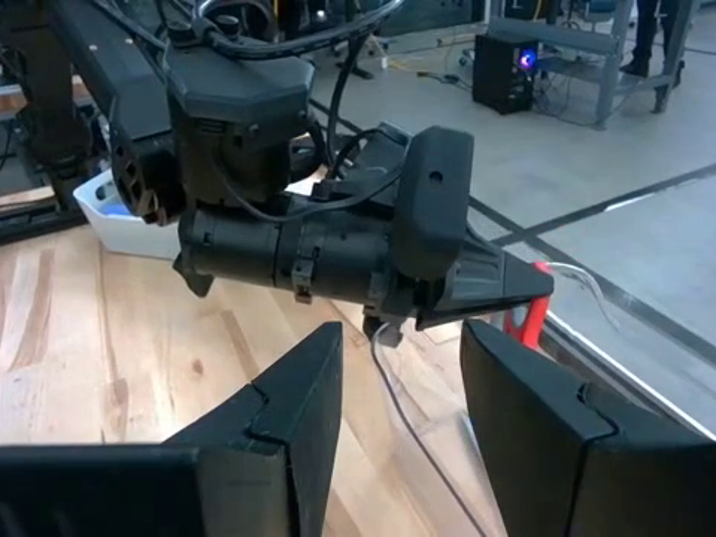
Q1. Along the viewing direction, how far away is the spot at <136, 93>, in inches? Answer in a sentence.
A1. From the lens, the spot at <136, 93> is about 11.7 inches away.

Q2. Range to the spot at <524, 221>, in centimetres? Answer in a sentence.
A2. The camera is separated from the spot at <524, 221> by 220.7 centimetres.

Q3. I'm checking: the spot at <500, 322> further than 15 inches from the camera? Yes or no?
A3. no

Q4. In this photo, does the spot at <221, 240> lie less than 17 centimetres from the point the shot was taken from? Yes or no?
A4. no

